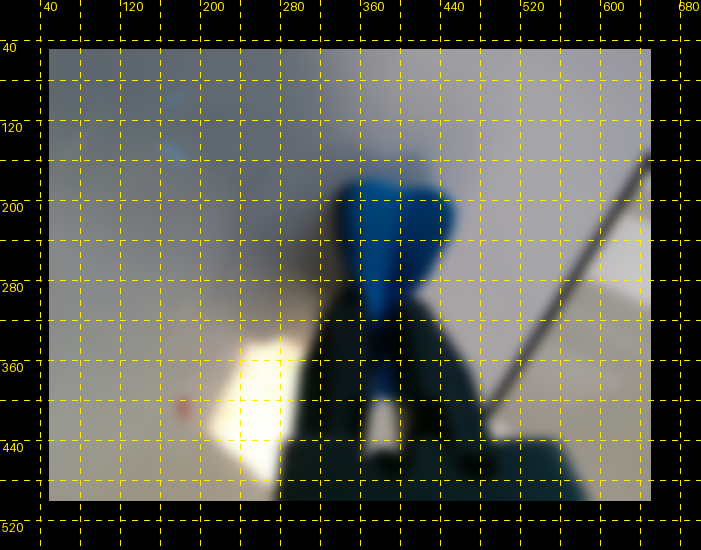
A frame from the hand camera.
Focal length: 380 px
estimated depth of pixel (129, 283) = 11.0 centimetres.
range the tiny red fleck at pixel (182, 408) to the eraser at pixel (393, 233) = 9.6 centimetres.
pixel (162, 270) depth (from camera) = 11.3 centimetres.
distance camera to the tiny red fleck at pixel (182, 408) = 13.2 centimetres.
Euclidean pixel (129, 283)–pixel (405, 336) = 8.2 centimetres.
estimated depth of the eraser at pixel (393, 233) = 11.5 centimetres.
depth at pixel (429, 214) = 11.5 centimetres.
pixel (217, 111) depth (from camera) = 10.4 centimetres.
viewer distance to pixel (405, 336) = 9.8 centimetres.
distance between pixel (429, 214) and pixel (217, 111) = 6.8 centimetres.
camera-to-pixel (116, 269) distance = 10.8 centimetres.
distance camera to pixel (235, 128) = 10.7 centimetres.
